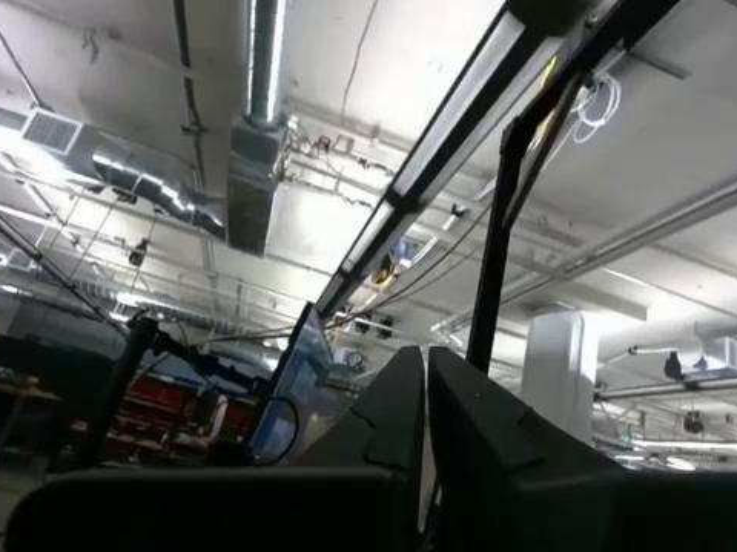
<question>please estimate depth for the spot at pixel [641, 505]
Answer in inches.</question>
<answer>1.4 inches.</answer>
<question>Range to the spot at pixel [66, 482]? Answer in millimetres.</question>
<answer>36 millimetres.</answer>
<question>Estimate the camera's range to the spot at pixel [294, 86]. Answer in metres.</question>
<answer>2.502 metres.</answer>
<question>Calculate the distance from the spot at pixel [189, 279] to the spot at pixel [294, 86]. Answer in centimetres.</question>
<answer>316.9 centimetres.</answer>
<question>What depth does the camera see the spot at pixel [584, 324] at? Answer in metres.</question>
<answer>3.637 metres.</answer>
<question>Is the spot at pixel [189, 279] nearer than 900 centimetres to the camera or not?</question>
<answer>Yes.</answer>
